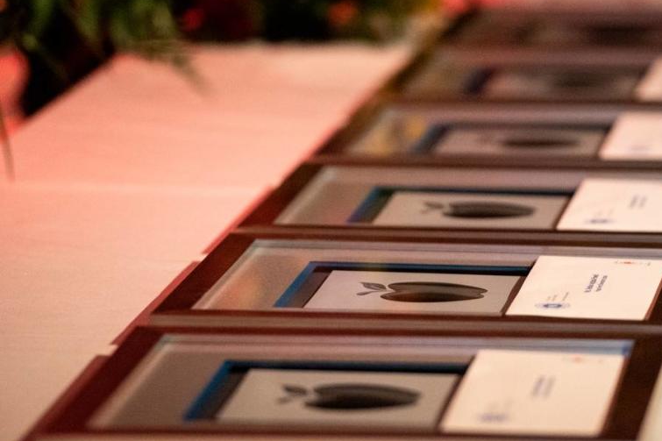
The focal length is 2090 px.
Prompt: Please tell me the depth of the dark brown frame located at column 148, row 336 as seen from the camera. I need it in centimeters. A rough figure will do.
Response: approx. 133 centimeters

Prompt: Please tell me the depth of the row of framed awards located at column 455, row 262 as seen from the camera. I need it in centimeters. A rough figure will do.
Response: approx. 145 centimeters

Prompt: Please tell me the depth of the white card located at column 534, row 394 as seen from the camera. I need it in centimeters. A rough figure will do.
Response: approx. 122 centimeters

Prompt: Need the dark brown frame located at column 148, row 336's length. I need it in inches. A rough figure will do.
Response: approx. 14 inches

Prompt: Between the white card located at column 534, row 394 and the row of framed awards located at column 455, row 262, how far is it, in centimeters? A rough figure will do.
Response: approx. 24 centimeters

